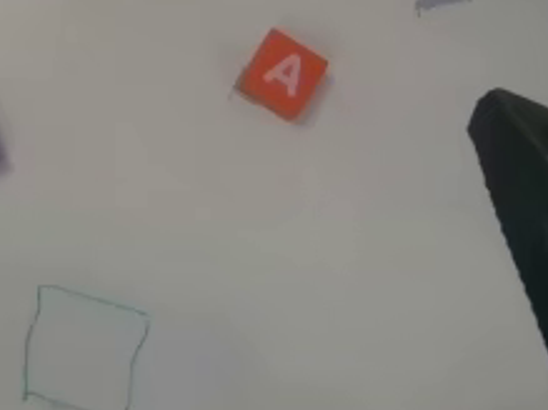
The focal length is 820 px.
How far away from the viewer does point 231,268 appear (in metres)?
0.37

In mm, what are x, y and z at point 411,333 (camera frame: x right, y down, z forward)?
(58, 56, 386)

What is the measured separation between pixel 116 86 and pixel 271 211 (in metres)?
0.09

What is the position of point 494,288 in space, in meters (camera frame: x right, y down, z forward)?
(0.096, 0.037, 0.397)

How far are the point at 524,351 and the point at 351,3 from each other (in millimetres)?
176

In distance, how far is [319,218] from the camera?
0.38m

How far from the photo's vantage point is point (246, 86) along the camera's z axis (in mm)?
363

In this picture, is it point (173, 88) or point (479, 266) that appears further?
point (479, 266)

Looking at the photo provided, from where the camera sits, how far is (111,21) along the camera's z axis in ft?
1.20

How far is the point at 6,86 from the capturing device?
35.0 cm

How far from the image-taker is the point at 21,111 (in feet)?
1.15

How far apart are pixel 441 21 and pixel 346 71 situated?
53 mm

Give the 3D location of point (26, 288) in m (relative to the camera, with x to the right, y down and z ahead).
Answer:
(-0.108, 0.037, 0.347)

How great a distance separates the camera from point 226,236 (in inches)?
14.55

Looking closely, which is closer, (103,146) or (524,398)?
(103,146)

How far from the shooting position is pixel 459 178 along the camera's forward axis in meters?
0.40

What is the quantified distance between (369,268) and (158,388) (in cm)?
10.8

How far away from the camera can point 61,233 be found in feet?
1.16

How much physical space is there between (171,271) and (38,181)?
7.1 centimetres

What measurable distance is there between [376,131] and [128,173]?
0.12 metres
